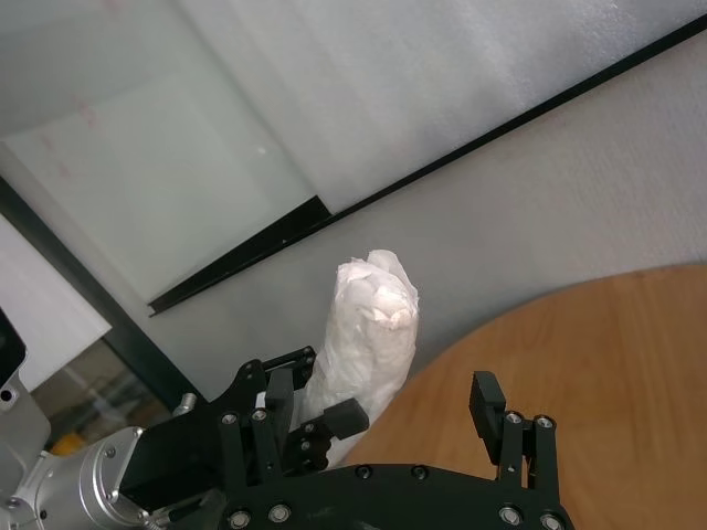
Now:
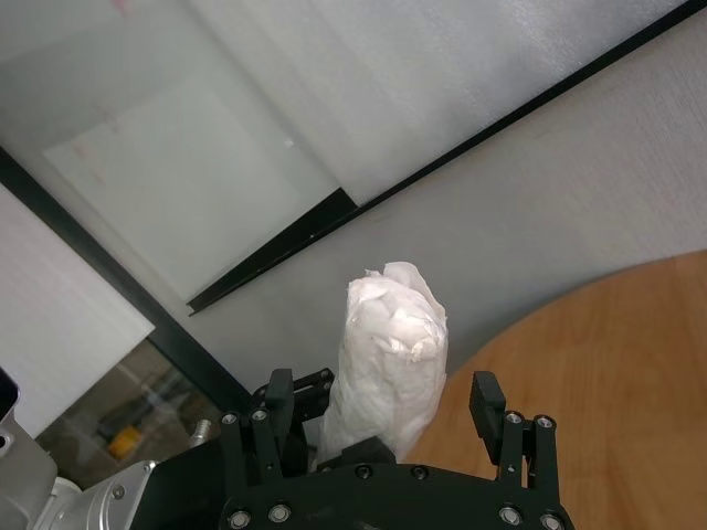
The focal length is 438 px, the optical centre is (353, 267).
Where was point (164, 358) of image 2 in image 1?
[118, 359]
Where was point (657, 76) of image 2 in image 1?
[602, 117]
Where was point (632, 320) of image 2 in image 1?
[575, 330]
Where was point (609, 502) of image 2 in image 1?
hidden
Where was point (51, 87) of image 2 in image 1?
[24, 75]
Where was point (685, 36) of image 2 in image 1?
[624, 86]
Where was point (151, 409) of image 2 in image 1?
[98, 415]
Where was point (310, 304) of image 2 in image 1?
[277, 309]
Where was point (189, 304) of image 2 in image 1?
[150, 305]
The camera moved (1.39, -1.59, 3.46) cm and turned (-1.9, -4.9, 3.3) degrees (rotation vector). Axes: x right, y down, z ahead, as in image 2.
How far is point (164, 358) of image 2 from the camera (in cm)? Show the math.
Same point in image 1: (118, 359)
Lens distortion: small
Without the rotation = (118, 359) rotated by (1.9, 4.9, -3.3) degrees = (170, 352)
Parallax in x = 170 - 164 = 6 px, too small to triangulate
Depth by eye ~ 207.3 cm
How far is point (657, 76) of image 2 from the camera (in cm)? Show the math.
Same point in image 1: (602, 117)
Lens distortion: small
Without the rotation = (602, 117) rotated by (1.9, 4.9, -3.3) degrees = (648, 76)
Parallax in x = 648 - 657 = -9 px, too small to triangulate
Depth by eye ~ 39.7 cm
